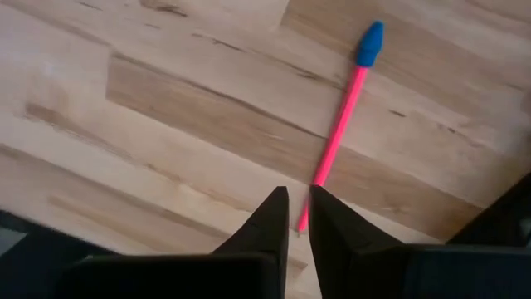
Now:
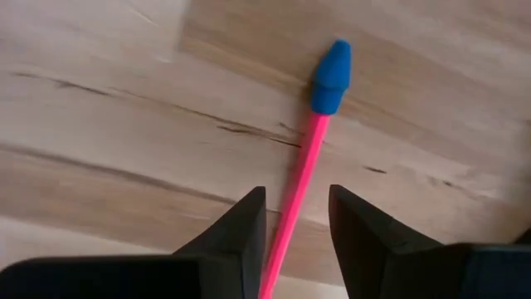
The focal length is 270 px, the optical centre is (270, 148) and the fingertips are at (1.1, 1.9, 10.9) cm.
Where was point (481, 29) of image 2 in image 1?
[474, 15]
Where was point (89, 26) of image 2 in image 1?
[236, 8]
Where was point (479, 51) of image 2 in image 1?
[472, 30]
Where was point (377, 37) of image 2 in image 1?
[402, 20]
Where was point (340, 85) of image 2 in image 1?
[375, 49]
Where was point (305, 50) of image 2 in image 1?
[356, 27]
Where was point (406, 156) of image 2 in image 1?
[421, 105]
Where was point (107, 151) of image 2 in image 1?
[231, 85]
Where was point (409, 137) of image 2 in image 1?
[424, 91]
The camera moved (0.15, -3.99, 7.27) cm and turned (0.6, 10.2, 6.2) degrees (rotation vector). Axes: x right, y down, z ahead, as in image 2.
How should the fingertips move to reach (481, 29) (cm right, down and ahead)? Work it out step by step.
Same point in image 1: (474, 15)
Lens distortion: small
With the camera's turn undone = (474, 15) rotated by (-0.6, -10.2, -6.2) degrees = (393, 15)
Shift in x = 393 - 481 = -88 px
Pixels from centre = 393 - 270 = 123 px
Depth = (focal length · move right - pixels from centre · move ahead) / shift = (270 · 0.15 - 123 · 7.27) / (-88) = (40.5 - 894.21) / (-88) = -853.71 / (-88) = 9.7 cm
Right of the camera = (x - centre x) · depth / focal length = (481 - 270) · 9.7 / 270 = 7.6 cm
Down from the camera = (y - centre y) · depth / focal length = (29 - 148) · 9.7 / 270 = -4.3 cm
From the fingertips = (right, down, depth) - fingertips = (7.6, -4.3, 9.7) - (1.1, 1.9, 10.9) = (6.5, -6.2, -1.2) cm
Would closing now pinch that exact spot? no
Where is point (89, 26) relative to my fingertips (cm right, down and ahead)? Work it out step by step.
Same point in image 1: (236, 8)
Lens distortion: small
With the camera's turn undone = (236, 8) rotated by (-0.6, -10.2, -6.2) degrees = (170, 13)
Shift in x = 170 - 89 = 81 px
Pixels from centre = 170 - 270 = -100 px
Depth = (focal length · move right - pixels from centre · move ahead) / shift = (270 · 0.15 - (-100) · 7.27) / 81 = (40.5 - (-727)) / 81 = 767.5 / 81 = 9.5 cm
Right of the camera ≈ -6.5 cm
Down from the camera ≈ -4.4 cm
From the fingertips = (right, down, depth) - fingertips = (-6.5, -4.4, 9.5) - (1.1, 1.9, 10.9) = (-7.6, -6.3, -1.4) cm
Would closing now pinch that exact spot? no
